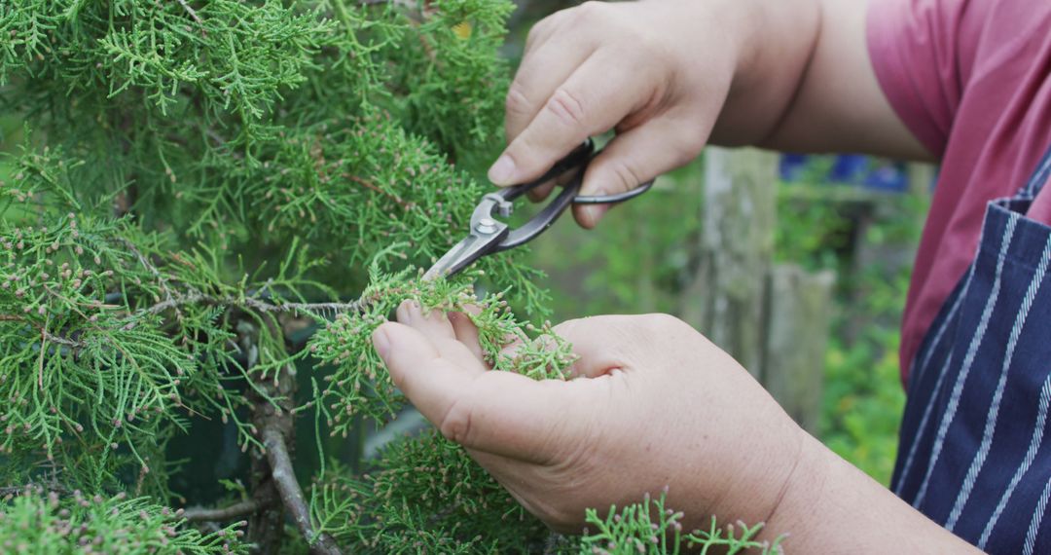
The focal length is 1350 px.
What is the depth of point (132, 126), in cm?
68.3
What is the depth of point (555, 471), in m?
0.575
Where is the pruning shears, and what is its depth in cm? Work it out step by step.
Position in the image: (537, 225)
Opposite edges: (423, 276), (653, 181)
Size in the image = √((653 - 423)² + (276 - 181)²) = 249 px
Physical size ≈ 12.3 cm
Depth = focal length × physical size / size in the image = 1350 × 12.3 / 249 = 66.7 cm
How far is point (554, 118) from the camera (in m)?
0.692
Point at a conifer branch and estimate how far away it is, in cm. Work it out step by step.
Position in the image: (250, 304)
Opposite edges: (143, 311), (362, 306)
Size in the image = √((362 - 143)² + (311 - 306)²) = 219 px
Physical size ≈ 10.2 cm
Depth = focal length × physical size / size in the image = 1350 × 10.2 / 219 = 62.9 cm
